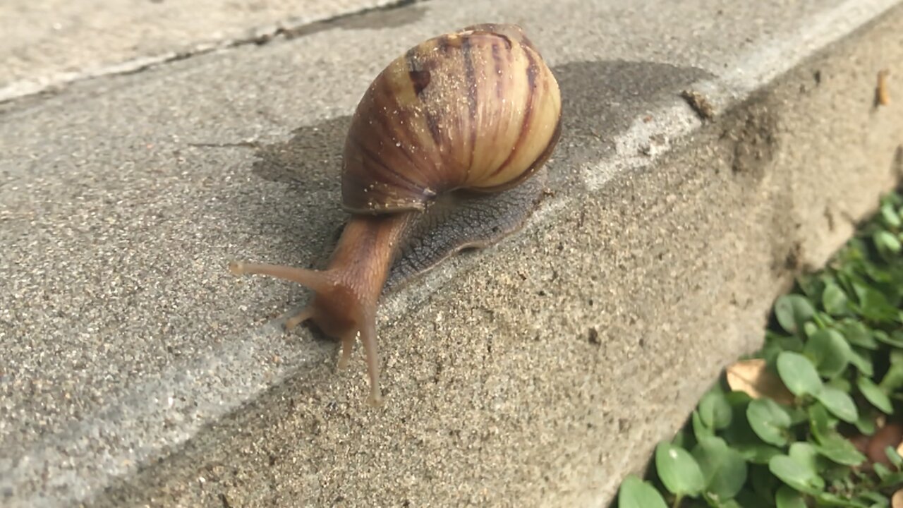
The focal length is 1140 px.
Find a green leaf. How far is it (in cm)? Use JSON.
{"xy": [721, 467], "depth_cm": 32.8}
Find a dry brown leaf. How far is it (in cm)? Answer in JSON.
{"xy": [758, 381], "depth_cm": 35.9}
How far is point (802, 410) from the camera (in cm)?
34.7
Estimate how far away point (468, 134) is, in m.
0.265
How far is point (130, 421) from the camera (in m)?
0.229
